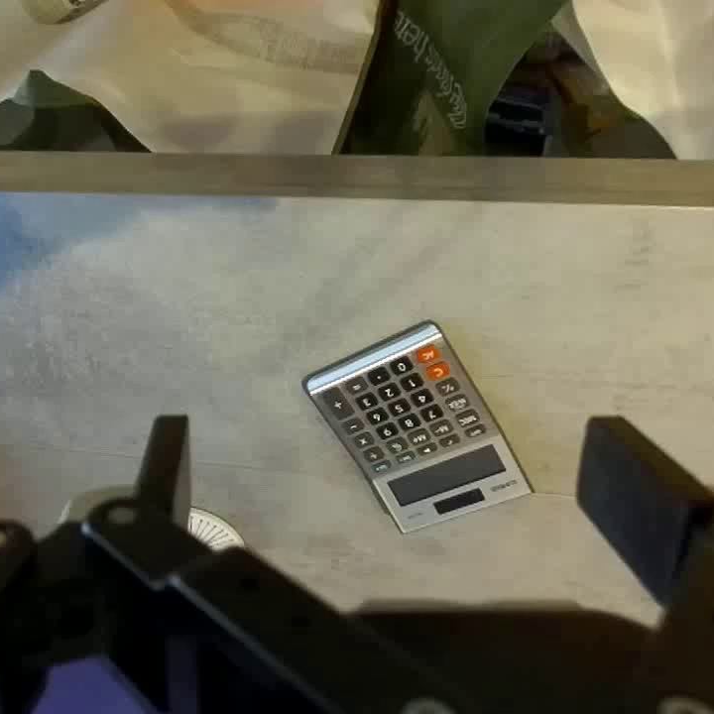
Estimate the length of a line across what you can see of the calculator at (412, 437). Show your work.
Physical span ≈ 10.1 cm
Endpoints: (360, 469), (480, 397)
Apparent span = √((480 − 360)² + (469 − 397)²) = 140 px
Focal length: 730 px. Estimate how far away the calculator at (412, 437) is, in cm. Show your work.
Distance = focal length × physical span ÷ apparent span = 730 × 10.1 ÷ 140 = 52.7 cm
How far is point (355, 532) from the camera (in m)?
0.590
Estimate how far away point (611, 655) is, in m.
0.087
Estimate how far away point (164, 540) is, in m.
0.108
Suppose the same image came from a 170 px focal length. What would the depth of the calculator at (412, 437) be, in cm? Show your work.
Distance = focal length × physical span ÷ apparent span = 170 × 10.1 ÷ 140 = 12.3 cm
